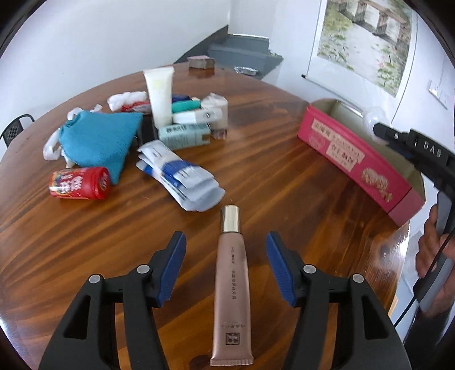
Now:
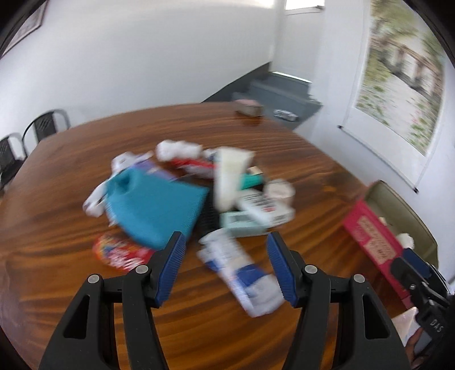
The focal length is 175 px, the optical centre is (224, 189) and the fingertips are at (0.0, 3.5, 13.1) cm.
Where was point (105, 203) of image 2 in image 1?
[59, 146]
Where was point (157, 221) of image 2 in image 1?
[98, 144]
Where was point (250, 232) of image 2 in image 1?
[188, 141]
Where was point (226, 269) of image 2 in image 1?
[155, 165]
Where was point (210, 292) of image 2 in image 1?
[146, 199]
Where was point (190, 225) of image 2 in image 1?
[128, 142]
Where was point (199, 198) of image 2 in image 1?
[134, 120]
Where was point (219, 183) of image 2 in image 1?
[151, 102]
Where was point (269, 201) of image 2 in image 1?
[202, 109]
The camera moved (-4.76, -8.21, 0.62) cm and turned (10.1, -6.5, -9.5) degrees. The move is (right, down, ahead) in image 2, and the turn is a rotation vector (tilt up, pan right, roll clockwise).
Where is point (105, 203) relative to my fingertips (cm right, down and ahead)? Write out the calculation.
Same point in image 1: (59, 146)
Lens distortion: too large to triangulate
Depth by eye ≈ 18.3 cm
Right of the camera ≈ -14.9 cm
Down from the camera ≈ 1.7 cm
Offset = (right, down, depth) - fingertips = (-14.9, 1.7, 18.3) - (0.0, 3.5, 13.1) = (-14.9, -1.8, 5.2) cm
Between the fingers? no
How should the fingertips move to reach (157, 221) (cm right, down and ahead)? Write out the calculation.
Same point in image 1: (98, 144)
Lens distortion: too large to triangulate
Depth by eye ≈ 18.0 cm
Right of the camera ≈ -7.3 cm
Down from the camera ≈ 3.5 cm
Offset = (right, down, depth) - fingertips = (-7.3, 3.5, 18.0) - (0.0, 3.5, 13.1) = (-7.3, 0.0, 4.9) cm
Between the fingers? no
